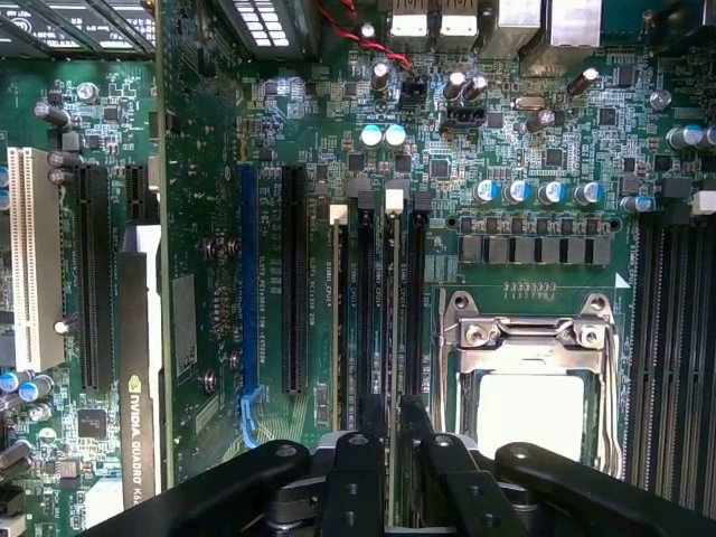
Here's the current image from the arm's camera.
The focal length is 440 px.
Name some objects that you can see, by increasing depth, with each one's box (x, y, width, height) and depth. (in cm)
1. red cable: [317, 0, 95, 73]; 15.1 cm
2. green motherboard: [0, 0, 716, 537]; 15.5 cm

